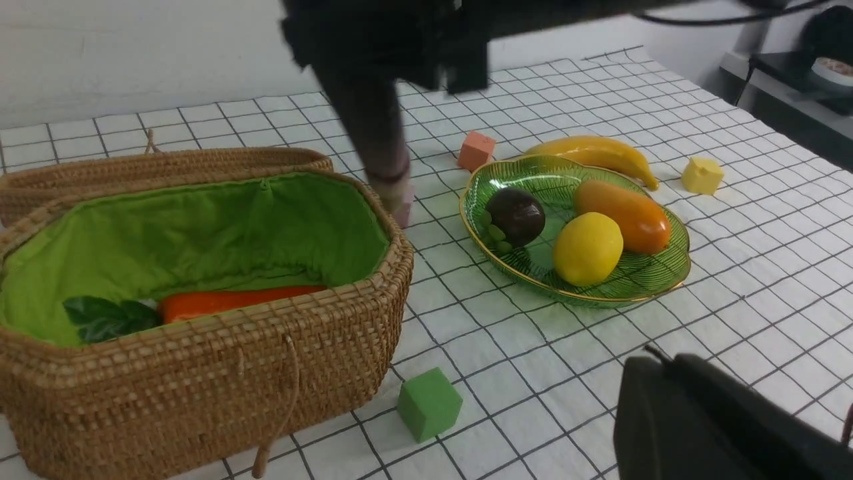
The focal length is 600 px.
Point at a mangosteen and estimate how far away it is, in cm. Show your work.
Pixel: (514, 215)
Opposite edges: (497, 192), (529, 242)
Apparent size = sqrt((529 - 497)^2 + (242 - 192)^2) = 59 px
Actual size ≈ 6.2 cm
Depth = focal length * actual size / apparent size = 600 * 6.2 / 59 = 63.1 cm
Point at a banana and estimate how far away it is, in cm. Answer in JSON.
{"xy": [602, 152], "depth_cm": 77.1}
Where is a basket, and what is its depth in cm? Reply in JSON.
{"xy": [134, 407], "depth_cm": 34.4}
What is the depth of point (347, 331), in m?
0.401
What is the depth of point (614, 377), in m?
0.551
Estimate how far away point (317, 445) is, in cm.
45.0
